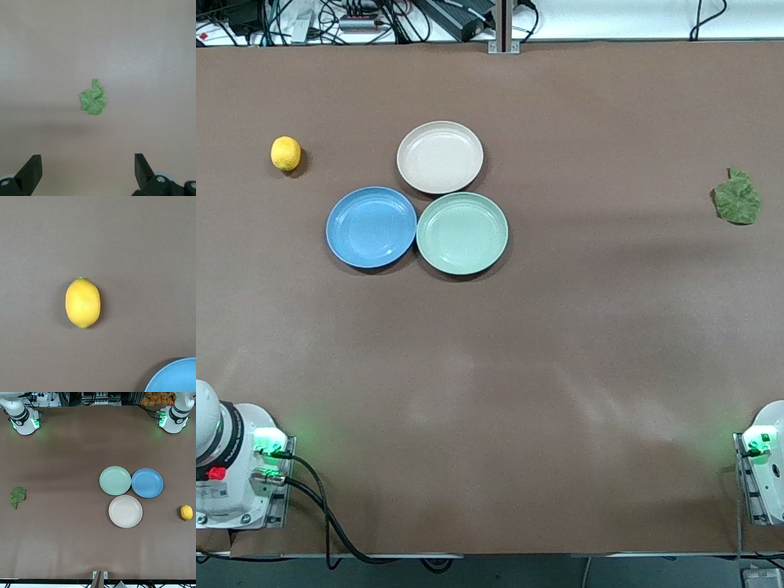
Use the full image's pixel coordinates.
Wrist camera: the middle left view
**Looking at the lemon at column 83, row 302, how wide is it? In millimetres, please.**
63 mm

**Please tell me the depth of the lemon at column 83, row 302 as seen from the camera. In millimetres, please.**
557 mm

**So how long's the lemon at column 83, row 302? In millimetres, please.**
90 mm

